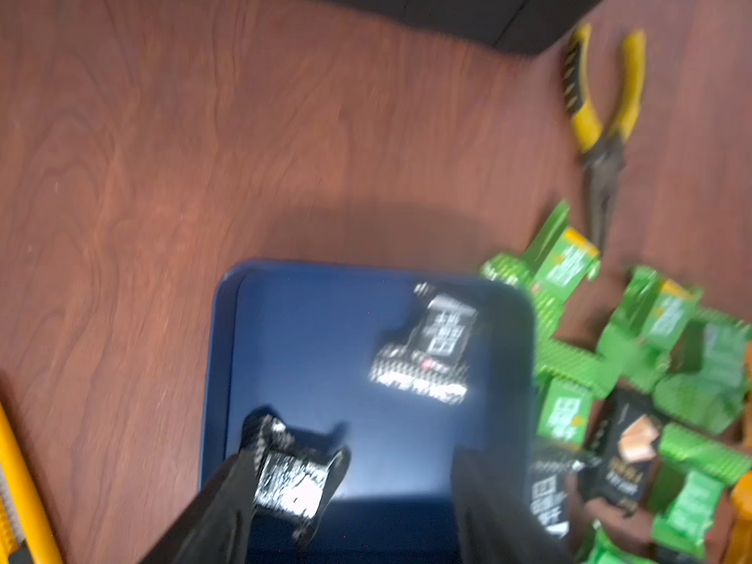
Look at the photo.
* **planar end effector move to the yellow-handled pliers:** Right 18.3 centimeters, up 4.7 centimeters.
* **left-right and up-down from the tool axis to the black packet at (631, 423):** Right 20.5 centimeters, down 12.4 centimeters.
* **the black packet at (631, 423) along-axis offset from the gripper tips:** 11.4 centimeters.
